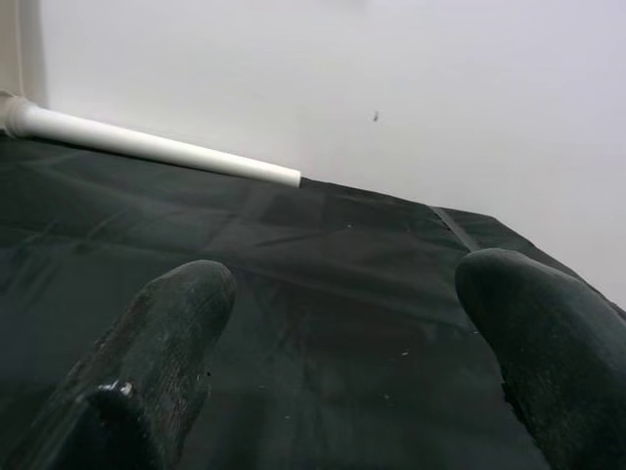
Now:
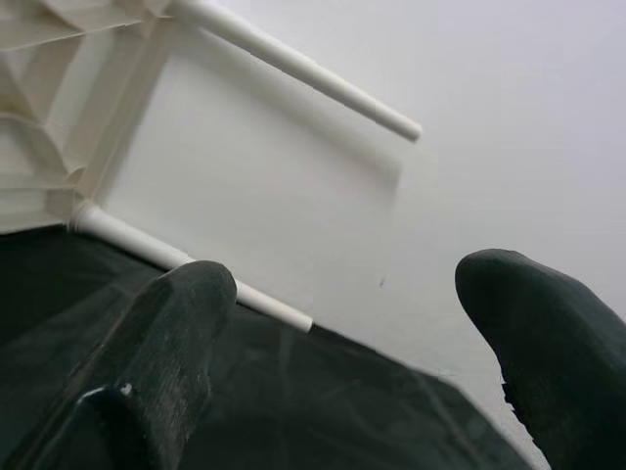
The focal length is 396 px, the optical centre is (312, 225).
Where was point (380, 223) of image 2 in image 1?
[352, 39]
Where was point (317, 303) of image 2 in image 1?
[304, 154]
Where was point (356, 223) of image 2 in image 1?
[324, 47]
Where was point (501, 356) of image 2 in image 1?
on the gripper
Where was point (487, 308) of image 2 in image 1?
on the gripper
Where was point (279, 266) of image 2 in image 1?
[249, 123]
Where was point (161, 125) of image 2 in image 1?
out of view
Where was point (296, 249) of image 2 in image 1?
[263, 98]
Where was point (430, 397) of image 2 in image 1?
[449, 226]
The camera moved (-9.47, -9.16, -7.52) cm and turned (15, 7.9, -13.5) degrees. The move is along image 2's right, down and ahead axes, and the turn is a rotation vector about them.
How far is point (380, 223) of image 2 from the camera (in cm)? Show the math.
In image 1: (352, 39)
Lens distortion: small
Without the rotation = (352, 39) rotated by (-15, -7.9, 13.5) degrees = (324, 161)
Shift in y = 161 - 223 = -62 px
Pixels from centre = 161 - 225 = -64 px
Depth = (focal length · move down - pixels from centre · move ahead) / shift = (396 · (-9.16) - (-64) · (-7.52)) / (-62) = (-3627.36 - 481.28) / (-62) = -4108.64 / (-62) = 66.3 cm
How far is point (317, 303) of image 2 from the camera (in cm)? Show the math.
In image 1: (304, 154)
Lens distortion: small
Without the rotation = (304, 154) rotated by (-15, -7.9, 13.5) degrees = (254, 251)
Shift in x = 254 - 317 = -63 px
Pixels from centre = 254 - 312 = -58 px
Depth = (focal length · move right - pixels from centre · move ahead) / shift = (396 · (-9.47) - (-58) · (-7.52)) / (-63) = (-3750.12 - 436.16) / (-63) = -4186.28 / (-63) = 66.4 cm
